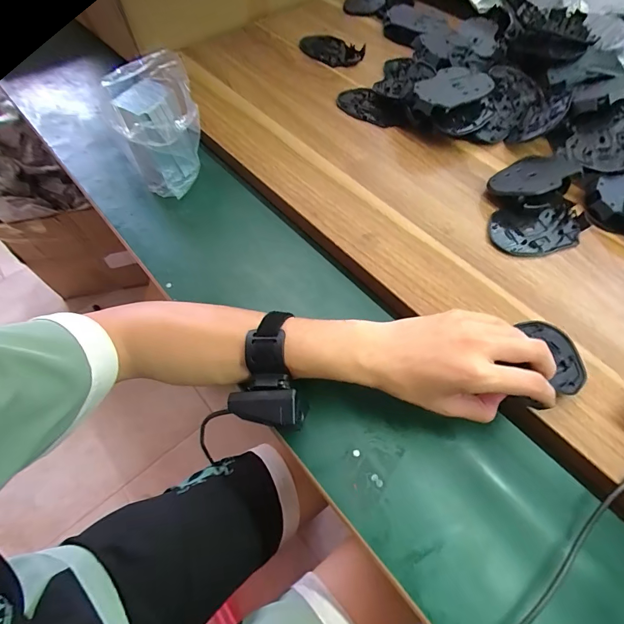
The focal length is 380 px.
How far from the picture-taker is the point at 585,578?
0.312 m

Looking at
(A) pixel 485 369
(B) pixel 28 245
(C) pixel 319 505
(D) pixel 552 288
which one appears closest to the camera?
(A) pixel 485 369

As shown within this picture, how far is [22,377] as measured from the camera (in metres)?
0.280

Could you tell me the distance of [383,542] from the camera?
31.8cm

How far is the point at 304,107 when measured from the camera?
20.92 inches

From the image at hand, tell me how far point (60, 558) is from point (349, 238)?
1.608 feet

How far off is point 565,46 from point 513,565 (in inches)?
28.94

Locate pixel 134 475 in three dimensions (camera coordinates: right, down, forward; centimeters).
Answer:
(-48.2, 44.3, 104.5)

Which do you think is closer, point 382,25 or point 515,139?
point 515,139

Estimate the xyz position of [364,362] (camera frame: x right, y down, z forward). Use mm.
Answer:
(43, 42, 320)

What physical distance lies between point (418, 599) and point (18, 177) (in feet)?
3.575

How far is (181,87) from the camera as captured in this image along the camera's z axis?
1.403 ft

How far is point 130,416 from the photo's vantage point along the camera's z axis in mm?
1086

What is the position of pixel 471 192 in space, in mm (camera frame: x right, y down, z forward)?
(205, -155, 496)

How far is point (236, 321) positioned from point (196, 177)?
0.876ft

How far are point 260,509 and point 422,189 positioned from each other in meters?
0.452

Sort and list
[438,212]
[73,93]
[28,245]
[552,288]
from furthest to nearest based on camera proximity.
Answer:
[28,245] > [73,93] > [438,212] > [552,288]

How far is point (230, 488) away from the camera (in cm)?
48.6

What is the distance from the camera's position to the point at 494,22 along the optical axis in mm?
696

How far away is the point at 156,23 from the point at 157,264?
0.987 ft

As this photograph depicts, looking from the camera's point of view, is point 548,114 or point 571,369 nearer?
point 571,369

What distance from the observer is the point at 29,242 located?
1003mm

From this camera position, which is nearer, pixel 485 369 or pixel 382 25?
pixel 485 369
